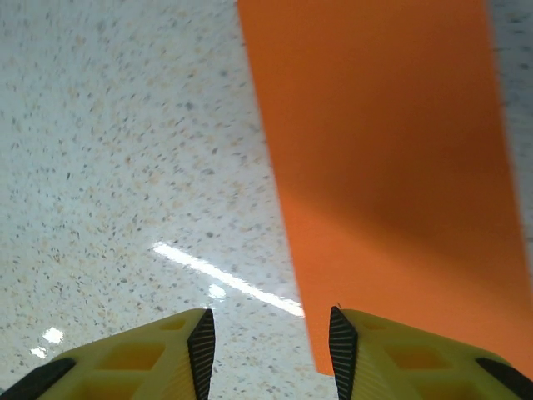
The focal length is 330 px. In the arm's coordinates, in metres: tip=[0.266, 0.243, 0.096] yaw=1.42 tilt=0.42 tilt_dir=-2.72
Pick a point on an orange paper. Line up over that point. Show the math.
Orange paper: at (376, 91)
Spot straight below the gripper: (305, 256)
Gap right in the image ≈ 0.032 m
Gap up in the image ≈ 0.077 m
Image right, in the arm's axes = (cos(yaw), sin(yaw)) = (cos(1.42), sin(1.42)) = (0.150, 0.989)
Image up, in the arm's axes = (-sin(yaw), cos(yaw)) = (-0.989, 0.150)
Move = gap right · image right + gap up · image up = 0.032 · (0.150, 0.989) + 0.077 · (-0.989, 0.150) = (-0.071, 0.043) m
Target = tip + move = (0.266, 0.243) + (-0.071, 0.043) = (0.195, 0.286) m
Length of the move = √((-0.071)² + 0.043²) = 0.083 m
Lined up already (within 0.02 m)? 0.083 ≥ 0.02, so no
